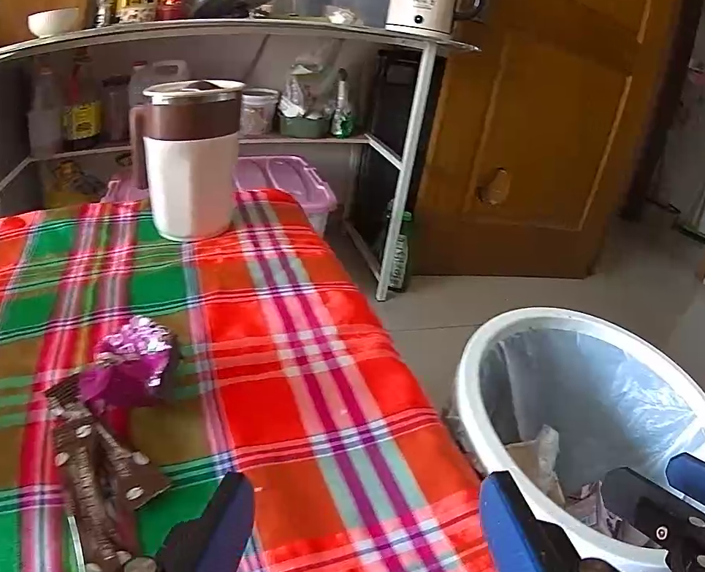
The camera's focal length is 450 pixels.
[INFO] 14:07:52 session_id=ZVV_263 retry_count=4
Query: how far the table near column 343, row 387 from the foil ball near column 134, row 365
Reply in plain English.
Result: The distance of the table near column 343, row 387 from the foil ball near column 134, row 365 is about 118mm.
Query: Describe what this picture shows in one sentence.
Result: A gripper reaches over a table with a red and green plaid cloth, which holds a brown and white mug and some crumpled wrappers, with a lined white trash bin beside it and shelves and a wooden door behind.
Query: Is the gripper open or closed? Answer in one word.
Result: Open
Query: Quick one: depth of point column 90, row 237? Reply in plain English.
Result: The distance from the camera to point column 90, row 237 is 372mm.
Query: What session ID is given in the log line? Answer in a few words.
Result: ZVV_263
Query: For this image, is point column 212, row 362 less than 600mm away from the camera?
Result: yes
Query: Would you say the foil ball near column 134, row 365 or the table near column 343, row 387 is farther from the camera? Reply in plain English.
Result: Between the foil ball near column 134, row 365 and the table near column 343, row 387, the greater distance from the camera belongs to the table.
